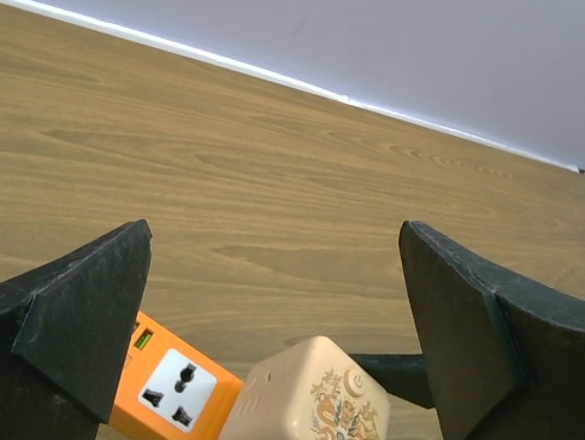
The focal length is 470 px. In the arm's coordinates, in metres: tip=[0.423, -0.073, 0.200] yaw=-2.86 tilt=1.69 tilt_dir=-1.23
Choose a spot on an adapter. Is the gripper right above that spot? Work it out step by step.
Adapter: at (176, 396)
Spot straight below the gripper: (146, 403)
Error right in the picture ≈ 0.015 m
Error up in the picture ≈ 0.007 m
Picture right, in the arm's axes = (cos(yaw), sin(yaw)) = (cos(-2.86), sin(-2.86)) = (-0.961, -0.278)
Picture up, in the arm's axes = (-sin(yaw), cos(yaw)) = (0.278, -0.961)
Move = error right · picture right + error up · picture up = 0.015 · (-0.961, -0.278) + 0.007 · (0.278, -0.961) = (-0.012, -0.011) m
Target = tip + move = (0.423, -0.073) + (-0.012, -0.011) = (0.411, -0.084) m
Distance to move = √((-0.012)² + (-0.011)²) = 0.016 m
Lined up (within 0.02 m)? 0.016 < 0.02, so yes
